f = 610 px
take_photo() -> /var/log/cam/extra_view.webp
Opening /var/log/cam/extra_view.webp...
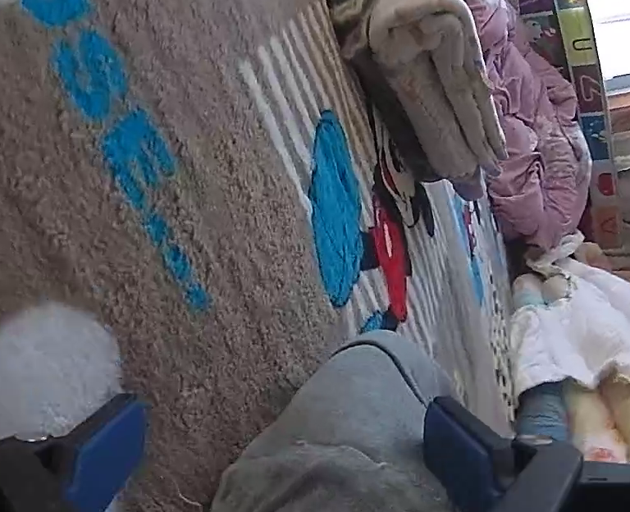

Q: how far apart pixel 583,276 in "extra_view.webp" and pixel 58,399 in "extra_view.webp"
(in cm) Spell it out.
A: One hundred sixty-one centimetres
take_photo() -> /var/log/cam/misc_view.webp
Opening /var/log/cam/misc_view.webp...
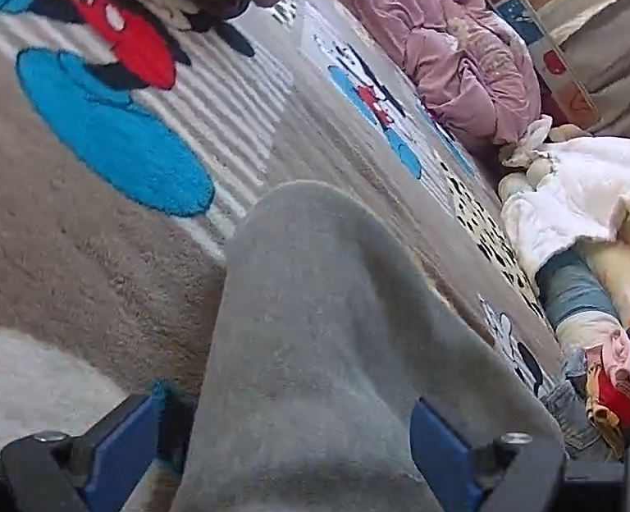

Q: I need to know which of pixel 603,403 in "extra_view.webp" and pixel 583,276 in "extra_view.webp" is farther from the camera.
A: Pixel 583,276 in "extra_view.webp"
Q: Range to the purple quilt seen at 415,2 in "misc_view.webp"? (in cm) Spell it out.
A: One hundred forty-two centimetres
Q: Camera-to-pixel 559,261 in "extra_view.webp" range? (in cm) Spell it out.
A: One hundred sixty-three centimetres
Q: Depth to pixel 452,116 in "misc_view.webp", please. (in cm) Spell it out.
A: One hundred thirty-seven centimetres
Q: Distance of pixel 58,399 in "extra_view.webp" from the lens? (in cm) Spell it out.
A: Twelve centimetres
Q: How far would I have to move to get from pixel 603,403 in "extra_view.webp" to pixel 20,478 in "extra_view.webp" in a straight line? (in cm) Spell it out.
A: One hundred twenty-seven centimetres
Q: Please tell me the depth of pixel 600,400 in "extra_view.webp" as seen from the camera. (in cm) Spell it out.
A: One hundred fourteen centimetres
